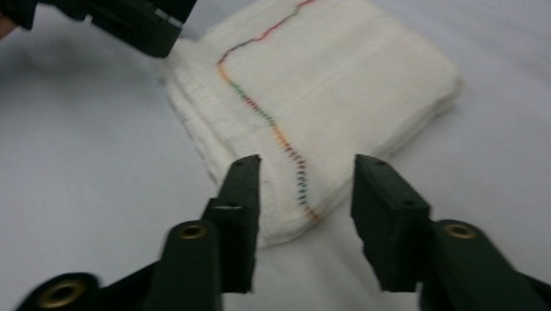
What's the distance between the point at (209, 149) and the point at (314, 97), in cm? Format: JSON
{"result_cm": 6.3}
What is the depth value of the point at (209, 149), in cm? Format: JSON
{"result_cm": 16.9}
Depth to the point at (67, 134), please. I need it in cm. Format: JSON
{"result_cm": 18.7}
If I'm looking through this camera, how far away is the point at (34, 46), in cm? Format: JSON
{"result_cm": 23.8}
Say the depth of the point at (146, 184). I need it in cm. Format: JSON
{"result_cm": 16.3}
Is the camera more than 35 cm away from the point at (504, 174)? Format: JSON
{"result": false}
